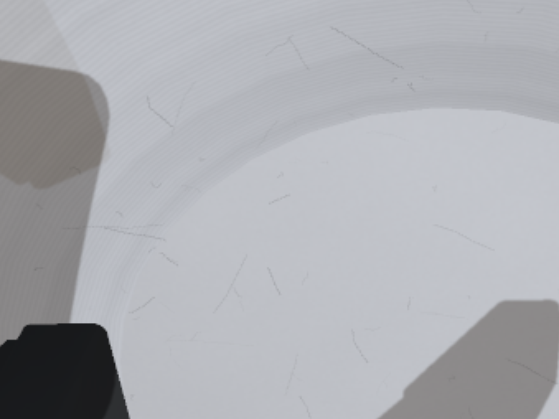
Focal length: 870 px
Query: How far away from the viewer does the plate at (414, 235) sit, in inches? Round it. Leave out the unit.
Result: 5
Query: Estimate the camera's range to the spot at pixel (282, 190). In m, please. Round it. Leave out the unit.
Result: 0.11
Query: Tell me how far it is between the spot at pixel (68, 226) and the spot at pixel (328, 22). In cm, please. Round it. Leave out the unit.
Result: 4
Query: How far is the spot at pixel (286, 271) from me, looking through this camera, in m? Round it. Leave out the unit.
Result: 0.12
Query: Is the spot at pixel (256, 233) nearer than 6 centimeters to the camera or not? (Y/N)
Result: N
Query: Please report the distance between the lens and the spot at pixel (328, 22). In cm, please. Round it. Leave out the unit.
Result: 9
